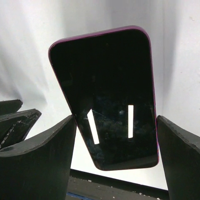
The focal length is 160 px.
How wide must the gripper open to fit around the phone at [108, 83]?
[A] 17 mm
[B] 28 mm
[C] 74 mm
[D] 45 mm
[C]

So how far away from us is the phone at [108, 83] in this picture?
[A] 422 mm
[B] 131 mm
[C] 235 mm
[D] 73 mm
[B]

